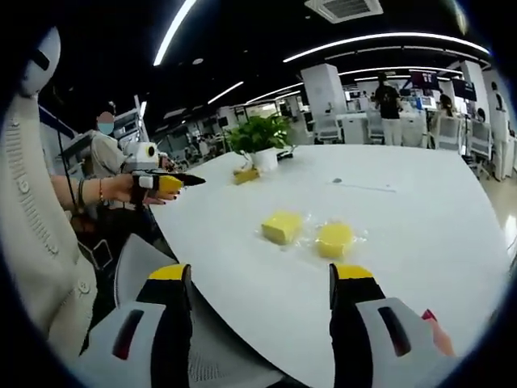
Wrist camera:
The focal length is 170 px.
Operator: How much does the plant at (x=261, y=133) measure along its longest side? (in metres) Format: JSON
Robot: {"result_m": 0.358}
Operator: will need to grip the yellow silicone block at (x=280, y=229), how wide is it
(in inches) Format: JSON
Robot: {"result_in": 4.0}
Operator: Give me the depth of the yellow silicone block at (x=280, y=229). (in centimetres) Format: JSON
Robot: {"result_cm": 41.0}
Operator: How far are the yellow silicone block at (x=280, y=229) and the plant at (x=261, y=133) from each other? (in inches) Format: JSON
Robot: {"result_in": 24.2}
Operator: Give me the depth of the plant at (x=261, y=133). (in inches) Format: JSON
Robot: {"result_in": 34.3}
